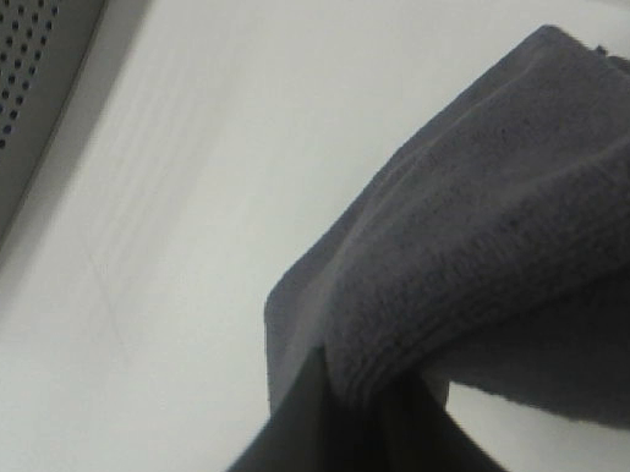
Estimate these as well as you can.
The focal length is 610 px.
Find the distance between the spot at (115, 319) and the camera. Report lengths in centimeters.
About 41.7 centimetres from the camera.
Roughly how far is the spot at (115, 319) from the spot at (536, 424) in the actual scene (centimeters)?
Somewhere around 27.2 centimetres.
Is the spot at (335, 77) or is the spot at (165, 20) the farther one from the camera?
Probably the spot at (165, 20).
